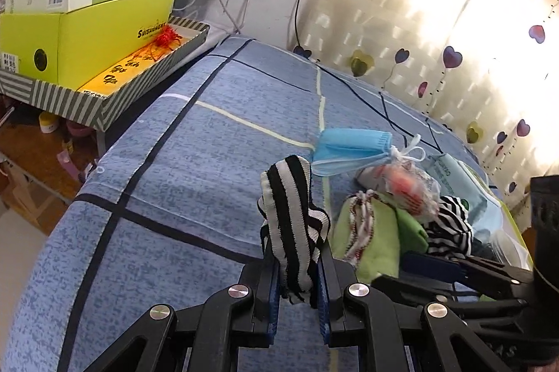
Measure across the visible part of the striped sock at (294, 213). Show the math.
Physical size ≈ 6.3 cm
Endpoints: (289, 156), (302, 302)
Size in the image = √((302 - 289)² + (302 - 156)²) = 147 px
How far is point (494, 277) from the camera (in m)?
0.143
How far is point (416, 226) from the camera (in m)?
0.204
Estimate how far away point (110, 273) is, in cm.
11.5
